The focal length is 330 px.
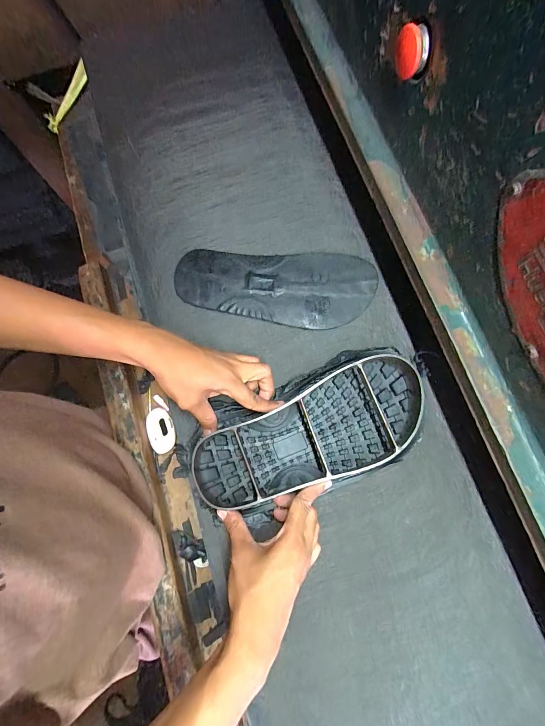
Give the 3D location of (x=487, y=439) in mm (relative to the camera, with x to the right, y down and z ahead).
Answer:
(212, 75, 330)

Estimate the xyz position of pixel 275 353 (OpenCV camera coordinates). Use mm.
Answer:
(4, -12, 449)

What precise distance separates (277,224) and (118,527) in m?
0.430

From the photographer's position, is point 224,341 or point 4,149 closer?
point 224,341

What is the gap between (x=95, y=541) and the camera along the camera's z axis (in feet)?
1.006

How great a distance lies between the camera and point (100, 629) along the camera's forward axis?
326 mm

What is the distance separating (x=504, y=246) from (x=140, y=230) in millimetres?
451

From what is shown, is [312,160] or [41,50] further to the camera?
[41,50]

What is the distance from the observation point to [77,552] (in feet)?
0.935

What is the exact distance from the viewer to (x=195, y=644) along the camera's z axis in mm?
420

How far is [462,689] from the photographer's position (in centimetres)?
35.1

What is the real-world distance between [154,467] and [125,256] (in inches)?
12.85

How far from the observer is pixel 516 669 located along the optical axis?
349 millimetres

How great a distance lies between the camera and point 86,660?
31.2 centimetres

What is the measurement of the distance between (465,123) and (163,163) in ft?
1.353

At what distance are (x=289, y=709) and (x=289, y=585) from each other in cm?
16.1

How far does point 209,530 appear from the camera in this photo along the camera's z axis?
396 millimetres

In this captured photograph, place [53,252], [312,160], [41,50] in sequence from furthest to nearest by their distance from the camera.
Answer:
1. [53,252]
2. [41,50]
3. [312,160]

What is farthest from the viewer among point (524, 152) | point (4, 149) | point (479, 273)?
point (4, 149)

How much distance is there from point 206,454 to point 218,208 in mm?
349

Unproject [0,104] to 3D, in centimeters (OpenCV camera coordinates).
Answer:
(-65.6, -62.2, 80.5)

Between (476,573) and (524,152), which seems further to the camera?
(476,573)

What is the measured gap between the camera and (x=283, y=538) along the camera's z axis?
33.9 cm
